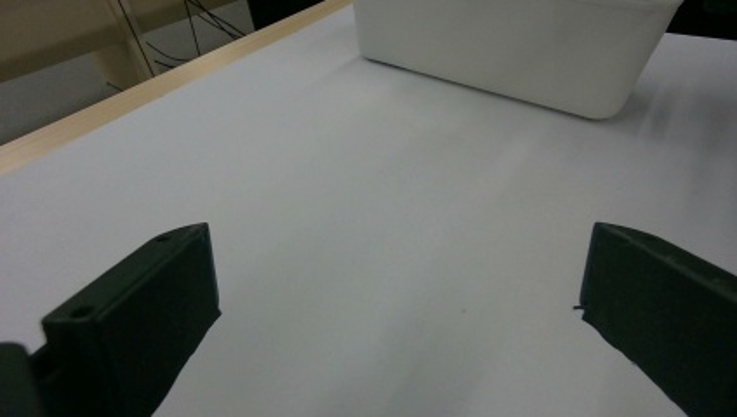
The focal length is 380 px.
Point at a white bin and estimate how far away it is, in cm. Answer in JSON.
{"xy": [553, 52], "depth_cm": 29.8}
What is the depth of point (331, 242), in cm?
24.1
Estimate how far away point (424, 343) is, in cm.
19.2
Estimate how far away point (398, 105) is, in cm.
35.6
